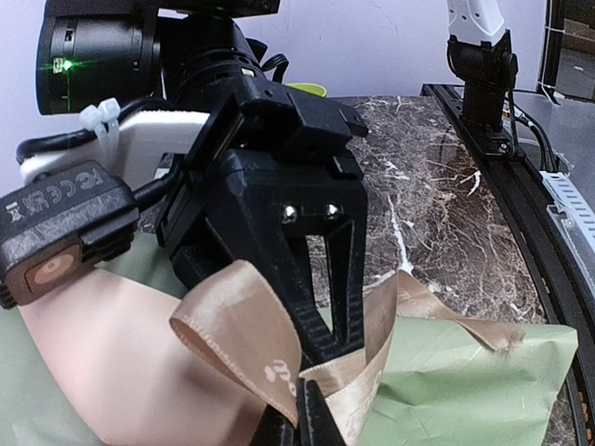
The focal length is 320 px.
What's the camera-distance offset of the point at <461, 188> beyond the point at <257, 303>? That's about 234 millimetres.
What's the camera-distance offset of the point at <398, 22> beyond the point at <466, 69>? That's about 172 millimetres.
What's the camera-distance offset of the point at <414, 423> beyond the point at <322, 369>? That's about 33 millimetres.
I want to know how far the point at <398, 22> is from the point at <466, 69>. They're about 256 millimetres apart.
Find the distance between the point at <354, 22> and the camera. 525 millimetres or so.
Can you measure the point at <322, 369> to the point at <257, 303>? Around 40 millimetres.
